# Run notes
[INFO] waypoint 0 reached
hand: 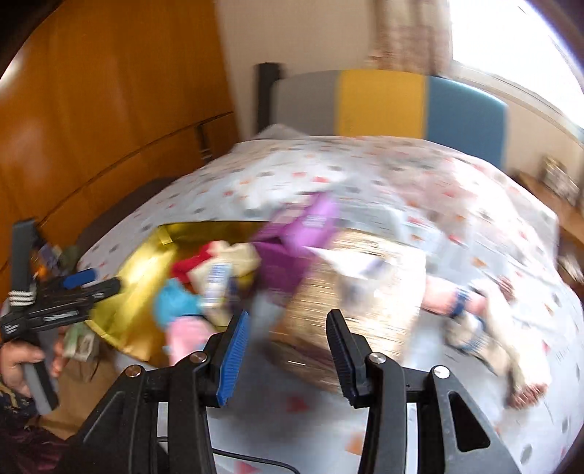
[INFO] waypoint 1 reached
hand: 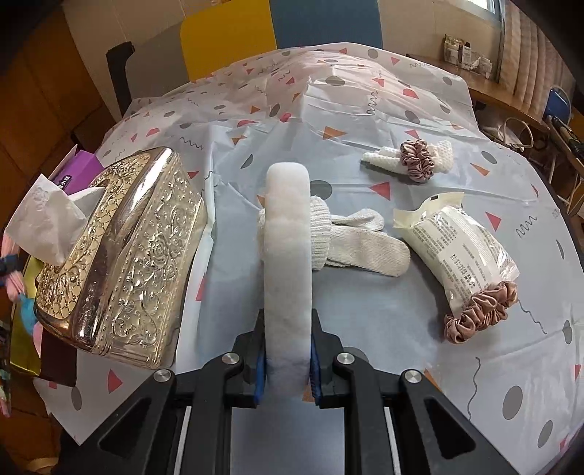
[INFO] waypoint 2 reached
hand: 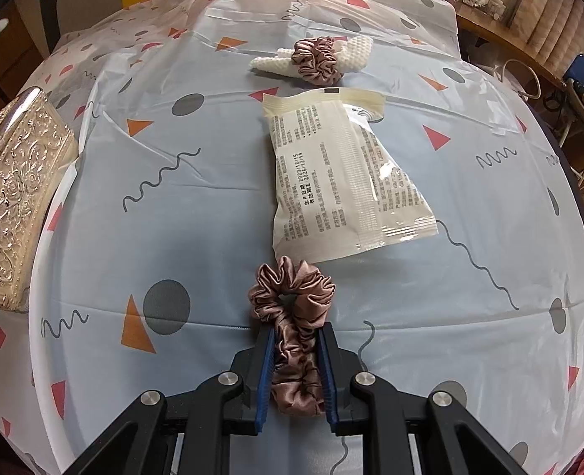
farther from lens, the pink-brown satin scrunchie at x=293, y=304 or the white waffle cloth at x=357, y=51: The white waffle cloth
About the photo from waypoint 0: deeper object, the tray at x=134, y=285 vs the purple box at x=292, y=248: The tray
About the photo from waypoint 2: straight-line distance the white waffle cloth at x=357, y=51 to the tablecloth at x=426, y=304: 8 in
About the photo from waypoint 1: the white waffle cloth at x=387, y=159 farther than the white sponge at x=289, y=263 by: 5 in
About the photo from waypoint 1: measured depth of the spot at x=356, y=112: 11 in
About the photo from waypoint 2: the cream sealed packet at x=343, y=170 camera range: 5 in
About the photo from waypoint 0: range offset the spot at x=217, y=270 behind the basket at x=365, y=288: 5 in
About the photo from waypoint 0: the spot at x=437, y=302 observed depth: 10 in
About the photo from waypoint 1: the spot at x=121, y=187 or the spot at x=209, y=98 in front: The spot at x=121, y=187
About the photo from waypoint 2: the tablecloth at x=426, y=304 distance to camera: 5 in
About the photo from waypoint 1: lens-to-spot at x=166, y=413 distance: 2 in
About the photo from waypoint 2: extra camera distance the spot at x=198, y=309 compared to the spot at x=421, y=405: 3 in
